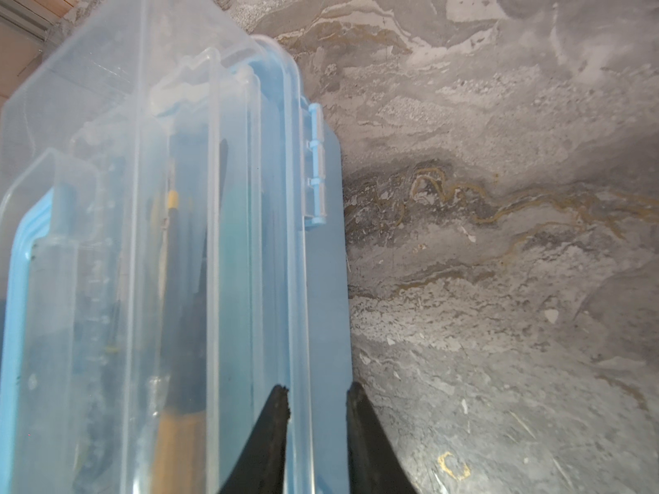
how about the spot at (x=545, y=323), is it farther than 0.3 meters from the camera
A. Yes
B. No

B

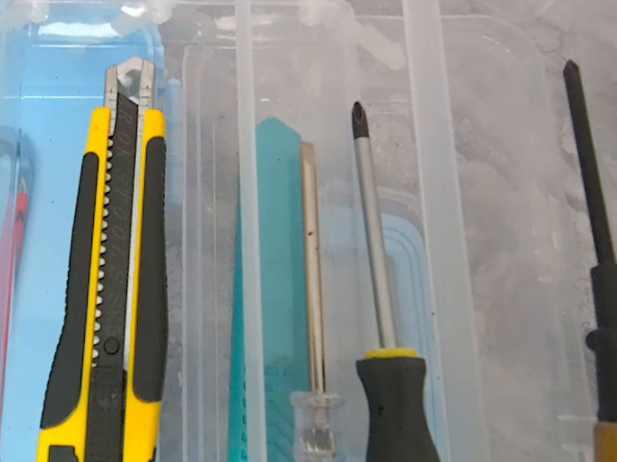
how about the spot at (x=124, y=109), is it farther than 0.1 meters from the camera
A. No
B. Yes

B

